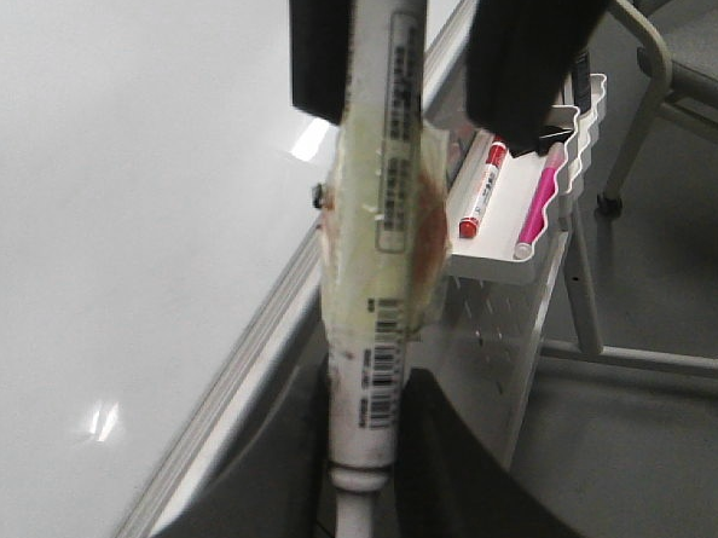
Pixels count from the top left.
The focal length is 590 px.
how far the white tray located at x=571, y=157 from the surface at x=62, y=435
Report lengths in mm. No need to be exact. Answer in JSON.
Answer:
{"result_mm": 449}
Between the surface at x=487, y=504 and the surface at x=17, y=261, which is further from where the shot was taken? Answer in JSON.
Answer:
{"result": "surface at x=17, y=261"}
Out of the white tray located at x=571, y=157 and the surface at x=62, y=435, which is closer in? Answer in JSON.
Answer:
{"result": "surface at x=62, y=435"}
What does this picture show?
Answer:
A close-up view shows a pale, pen-like object with dark printed labels held by dark gripper fingers, with a glossy white surface on one side and a chair on a grey floor on the other.
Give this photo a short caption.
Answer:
Marker held beside a whiteboard
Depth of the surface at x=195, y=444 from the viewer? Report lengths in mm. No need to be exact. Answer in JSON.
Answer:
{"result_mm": 216}
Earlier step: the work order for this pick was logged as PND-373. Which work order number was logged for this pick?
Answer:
PND-373
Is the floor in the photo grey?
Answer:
Yes, the floor is grey.
